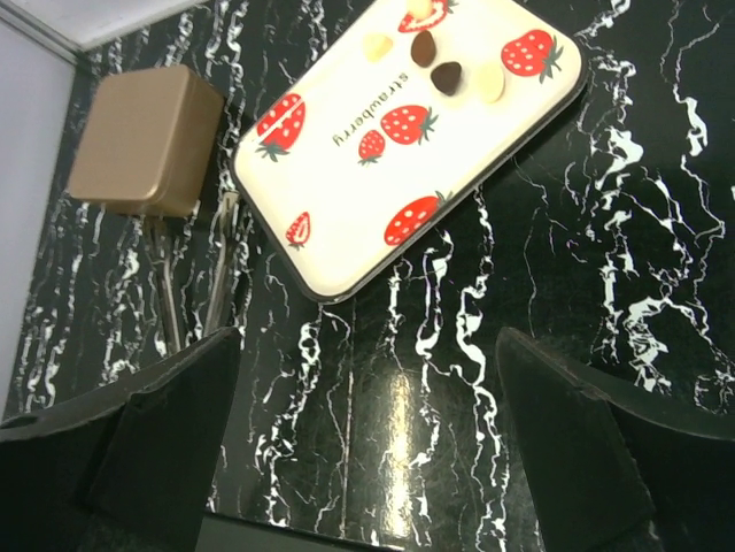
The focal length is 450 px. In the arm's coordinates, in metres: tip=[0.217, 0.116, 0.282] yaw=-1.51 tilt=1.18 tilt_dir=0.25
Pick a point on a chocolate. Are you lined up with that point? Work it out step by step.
Chocolate: pixel (448, 74)
Where the gripper would land, going straight down: (506, 378)
Gap right in the picture ≈ -0.027 m
Gap up in the picture ≈ 0.300 m
Picture right, in the arm's axes = (cos(yaw), sin(yaw)) = (cos(-1.51), sin(-1.51)) = (0.061, -0.998)
Picture up, in the arm's axes = (-sin(yaw), cos(yaw)) = (0.998, 0.061)
Move = gap right × picture right + gap up × picture up = -0.027 × (0.061, -0.998) + 0.300 × (0.998, 0.061) = (0.298, 0.045) m
Goal = tip + move = (0.217, 0.116) + (0.298, 0.045) = (0.515, 0.161) m
Distance to move = √(0.298² + 0.045²) = 0.301 m
Lined up (within 0.02 m)? 0.301 ≥ 0.02, so no
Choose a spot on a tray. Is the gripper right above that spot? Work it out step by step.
Tray: pixel (363, 155)
Where the gripper would land, going straight down: (506, 378)
Gap right in the picture ≈ -0.131 m
Gap up in the picture ≈ 0.242 m
Picture right, in the arm's axes = (cos(yaw), sin(yaw)) = (cos(-1.51), sin(-1.51)) = (0.061, -0.998)
Picture up, in the arm's axes = (-sin(yaw), cos(yaw)) = (0.998, 0.061)
Move = gap right × picture right + gap up × picture up = -0.131 × (0.061, -0.998) + 0.242 × (0.998, 0.061) = (0.234, 0.145) m
Goal = tip + move = (0.217, 0.116) + (0.234, 0.145) = (0.451, 0.261) m
Distance to move = √(0.234² + 0.145²) = 0.275 m
Lined up (within 0.02 m)? 0.275 ≥ 0.02, so no
